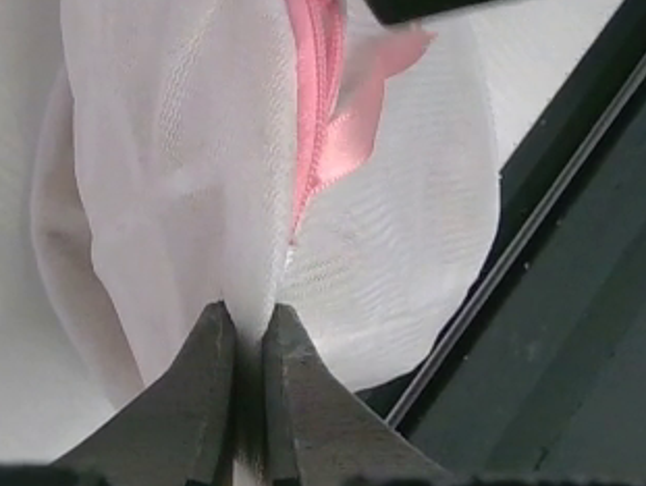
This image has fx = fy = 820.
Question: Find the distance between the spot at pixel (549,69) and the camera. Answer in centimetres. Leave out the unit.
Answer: 36.1

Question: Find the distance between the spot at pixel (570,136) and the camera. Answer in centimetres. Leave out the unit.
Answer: 37.1

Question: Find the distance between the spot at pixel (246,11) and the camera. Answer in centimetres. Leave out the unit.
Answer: 13.2

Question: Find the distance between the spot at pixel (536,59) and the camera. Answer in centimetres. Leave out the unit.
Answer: 35.8

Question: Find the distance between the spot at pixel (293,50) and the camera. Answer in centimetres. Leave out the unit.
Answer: 13.0

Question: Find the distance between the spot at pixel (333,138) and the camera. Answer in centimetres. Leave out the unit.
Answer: 14.7

